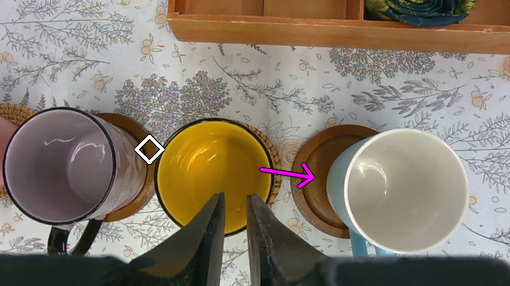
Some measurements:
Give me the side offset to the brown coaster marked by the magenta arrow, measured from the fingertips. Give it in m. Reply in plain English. For the brown coaster marked by the magenta arrow: 0.07 m to the right.
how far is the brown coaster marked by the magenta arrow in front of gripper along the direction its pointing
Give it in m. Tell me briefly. 0.11 m forward.
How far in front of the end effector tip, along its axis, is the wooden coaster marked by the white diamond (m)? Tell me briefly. Approximately 0.14 m.
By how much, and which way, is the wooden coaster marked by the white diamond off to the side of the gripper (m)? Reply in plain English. 0.09 m to the left to line up with the wooden coaster marked by the white diamond.
